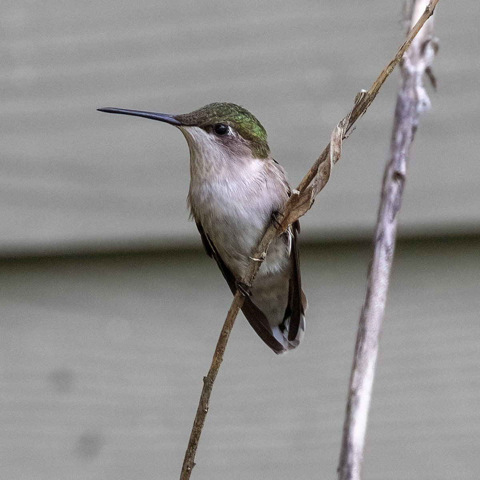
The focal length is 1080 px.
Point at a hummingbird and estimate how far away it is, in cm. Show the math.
Pixel: (242, 213)
Edge pixels: (201, 108), (293, 348)
Apparent span = √((293 − 201)² + (348 − 108)²) = 257 px
Actual span ≈ 5.4 cm
Depth = focal length × actual span / apparent span = 1080 × 5.4 / 257 = 22.7 cm
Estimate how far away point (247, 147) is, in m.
0.229
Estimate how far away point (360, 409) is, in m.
0.150
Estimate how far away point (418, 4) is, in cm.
17.4
